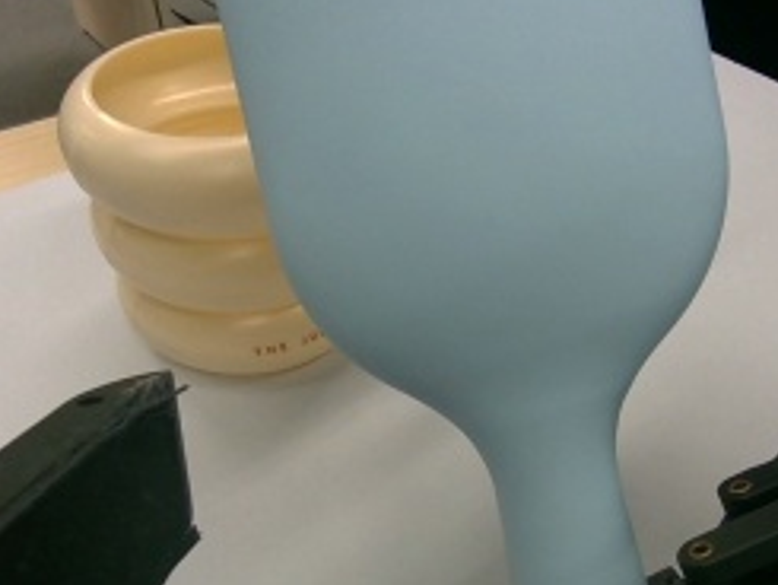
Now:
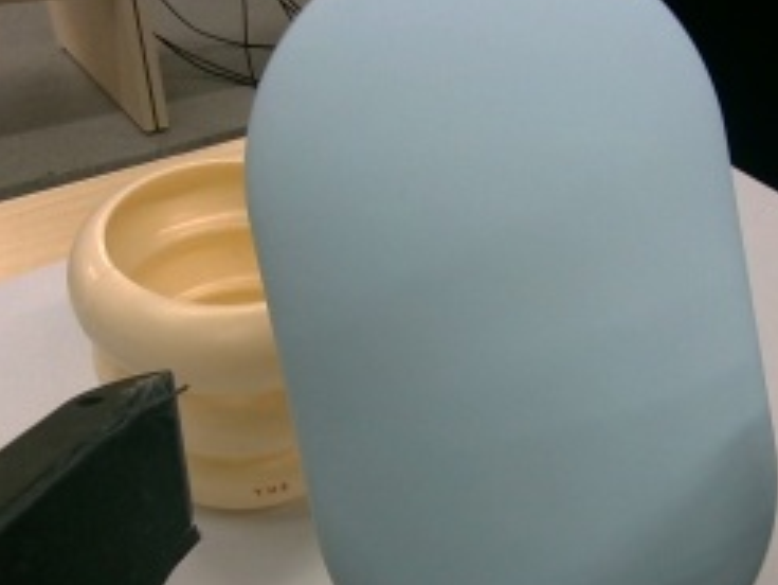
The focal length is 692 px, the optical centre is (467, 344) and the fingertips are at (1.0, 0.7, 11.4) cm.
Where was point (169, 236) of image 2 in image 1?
[168, 108]
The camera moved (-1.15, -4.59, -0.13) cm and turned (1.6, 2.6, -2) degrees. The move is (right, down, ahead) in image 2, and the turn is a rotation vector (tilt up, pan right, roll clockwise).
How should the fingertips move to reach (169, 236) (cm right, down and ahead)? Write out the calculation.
In image 1: (168, 108)
Lens distortion: small
With the camera's turn undone = (168, 108) rotated by (-1.6, -2.6, 2) degrees = (141, 114)
Shift in y = 114 - 236 = -122 px
Pixels from centre = 114 - 344 = -230 px
Depth = (focal length * move down - pixels from centre * move ahead) / shift = (692 * (-4.59) - (-230) * (-0.13)) / (-122) = (-3176.28 - 29.9) / (-122) = -3206.18 / (-122) = 26.3 cm
Right of the camera = (x - centre x) * depth / focal length = (169 - 467) * 26.3 / 692 = -11.3 cm
Down from the camera = (y - centre y) * depth / focal length = (236 - 344) * 26.3 / 692 = -4.1 cm
Offset = (right, down, depth) - fingertips = (-11.3, -4.1, 26.3) - (1.0, 0.7, 11.4) = (-12.3, -4.8, 14.9) cm
Is that point where the fingertips would close? no
